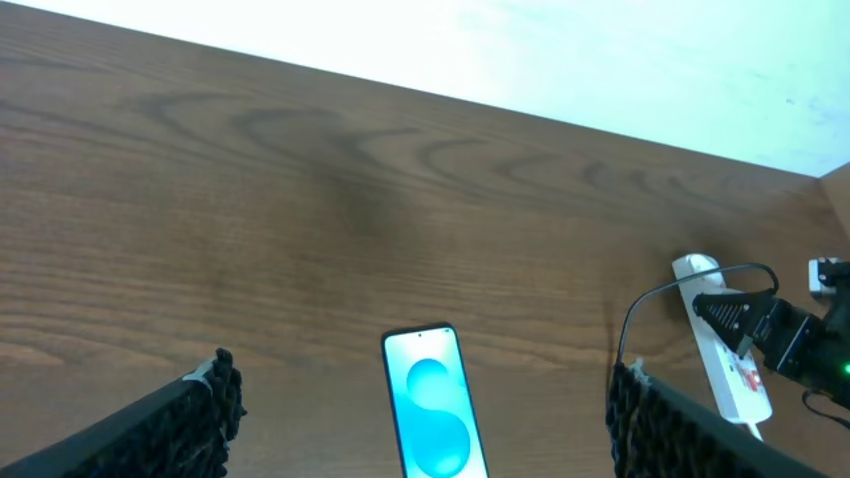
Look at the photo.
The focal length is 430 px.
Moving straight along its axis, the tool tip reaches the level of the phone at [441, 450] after 7 inches.
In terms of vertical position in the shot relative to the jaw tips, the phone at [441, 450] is further down.
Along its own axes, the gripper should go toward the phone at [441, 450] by 0 inches to the right and 10 inches down.
